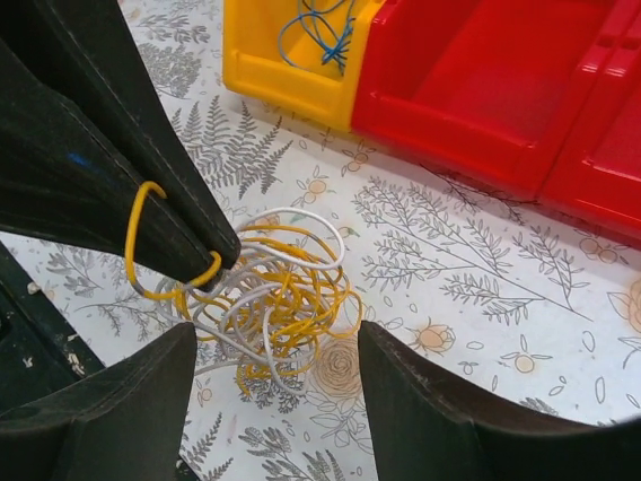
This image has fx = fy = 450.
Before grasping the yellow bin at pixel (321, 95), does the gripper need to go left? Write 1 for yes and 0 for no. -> 0
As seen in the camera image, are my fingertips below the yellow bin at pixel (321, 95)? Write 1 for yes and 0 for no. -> 1
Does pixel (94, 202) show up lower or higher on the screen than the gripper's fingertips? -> higher
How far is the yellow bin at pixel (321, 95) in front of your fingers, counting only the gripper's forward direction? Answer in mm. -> 202
